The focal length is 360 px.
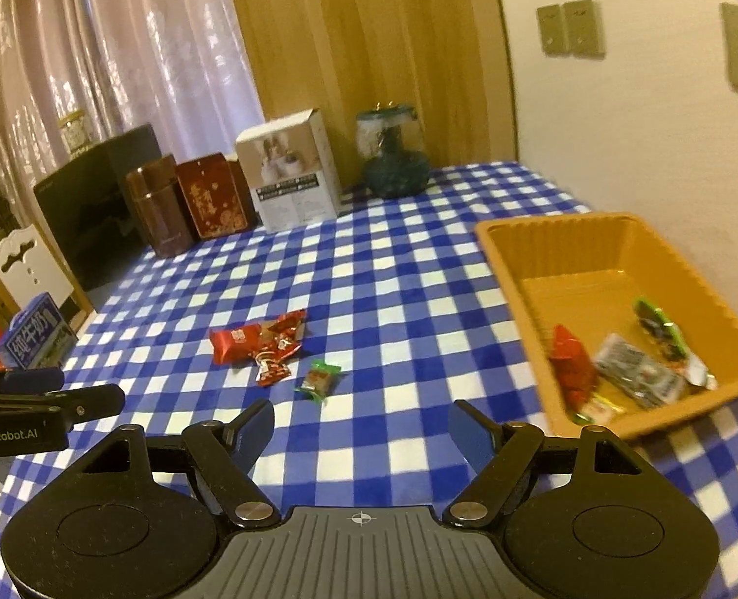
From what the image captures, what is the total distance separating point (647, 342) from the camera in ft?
0.888

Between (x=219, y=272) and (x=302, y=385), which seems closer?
(x=302, y=385)

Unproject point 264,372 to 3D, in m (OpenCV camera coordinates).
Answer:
(-0.101, 0.070, 0.338)

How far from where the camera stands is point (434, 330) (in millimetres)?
351

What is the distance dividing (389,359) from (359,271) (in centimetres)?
16.5

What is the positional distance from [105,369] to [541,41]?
834mm

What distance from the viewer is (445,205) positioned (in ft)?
1.903

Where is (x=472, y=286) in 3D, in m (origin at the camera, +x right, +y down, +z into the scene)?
(0.114, -0.015, 0.396)

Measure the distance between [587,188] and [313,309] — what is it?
45.8 centimetres

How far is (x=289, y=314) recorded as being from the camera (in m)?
0.387

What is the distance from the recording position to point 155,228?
24.01 inches

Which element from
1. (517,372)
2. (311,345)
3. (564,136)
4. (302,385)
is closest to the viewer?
(517,372)

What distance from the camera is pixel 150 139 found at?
86.6cm

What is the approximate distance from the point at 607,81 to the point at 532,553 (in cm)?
54.2

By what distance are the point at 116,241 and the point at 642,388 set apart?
1087 millimetres

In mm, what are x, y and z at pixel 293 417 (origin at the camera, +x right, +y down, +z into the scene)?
(-64, 100, 296)

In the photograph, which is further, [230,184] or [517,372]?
[230,184]

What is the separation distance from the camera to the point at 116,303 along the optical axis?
0.539 meters

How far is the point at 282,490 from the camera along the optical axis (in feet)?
0.780

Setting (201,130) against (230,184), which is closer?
(230,184)

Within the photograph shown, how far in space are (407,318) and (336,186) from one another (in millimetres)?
375

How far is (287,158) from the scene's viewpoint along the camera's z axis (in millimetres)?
548

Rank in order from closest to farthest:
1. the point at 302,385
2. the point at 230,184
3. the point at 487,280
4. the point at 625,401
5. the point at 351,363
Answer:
the point at 625,401 → the point at 302,385 → the point at 351,363 → the point at 487,280 → the point at 230,184
